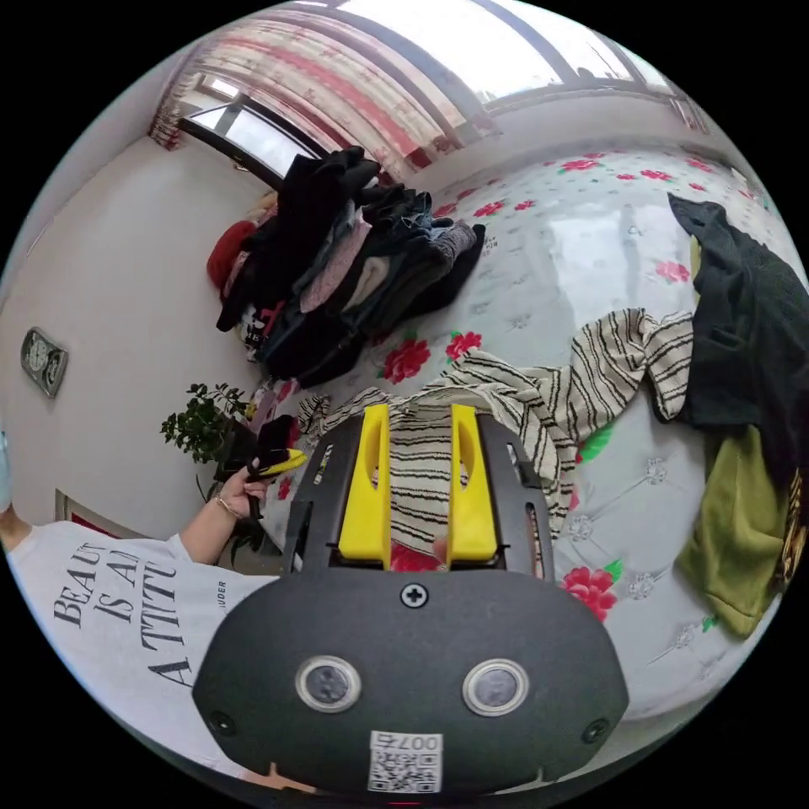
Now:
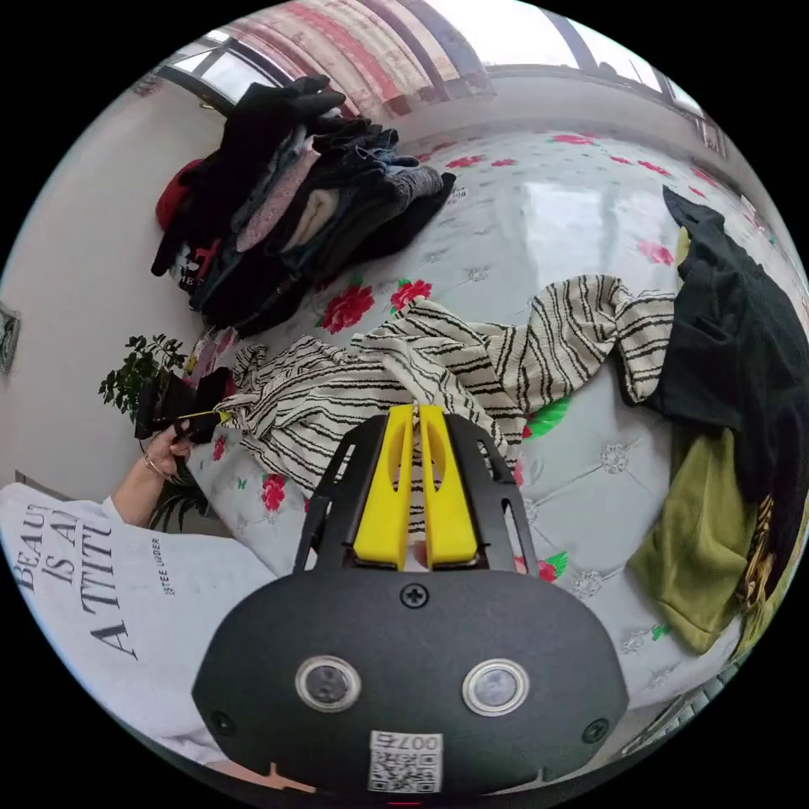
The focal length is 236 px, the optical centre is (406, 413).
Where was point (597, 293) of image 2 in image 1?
[625, 327]
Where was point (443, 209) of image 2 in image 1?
[480, 261]
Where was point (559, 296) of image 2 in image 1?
[594, 335]
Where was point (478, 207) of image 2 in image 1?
[510, 256]
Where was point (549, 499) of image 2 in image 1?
[602, 514]
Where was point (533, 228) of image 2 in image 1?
[562, 271]
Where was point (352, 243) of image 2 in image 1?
[405, 302]
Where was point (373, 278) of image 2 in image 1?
[427, 332]
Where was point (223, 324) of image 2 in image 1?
[285, 375]
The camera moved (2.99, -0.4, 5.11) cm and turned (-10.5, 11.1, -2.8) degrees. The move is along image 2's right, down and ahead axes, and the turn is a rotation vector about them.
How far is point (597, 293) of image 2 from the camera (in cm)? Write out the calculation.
Match in image 1: (625, 327)
Lens distortion: too large to triangulate
Depth by eye ≈ 22.6 cm
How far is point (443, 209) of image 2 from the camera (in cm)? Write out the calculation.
Match in image 1: (480, 261)
Lens distortion: too large to triangulate
Depth by eye ≈ 45.6 cm
